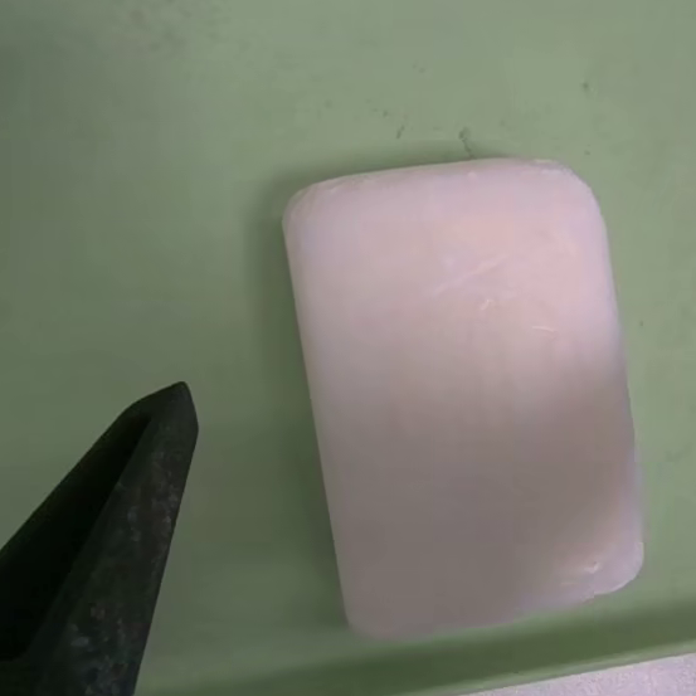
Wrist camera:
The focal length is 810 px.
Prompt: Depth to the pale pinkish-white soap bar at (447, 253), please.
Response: about 14.8cm

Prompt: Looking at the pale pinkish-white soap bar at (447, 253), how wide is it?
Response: about 5.9cm

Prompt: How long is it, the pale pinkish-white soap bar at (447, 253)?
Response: about 8.6cm

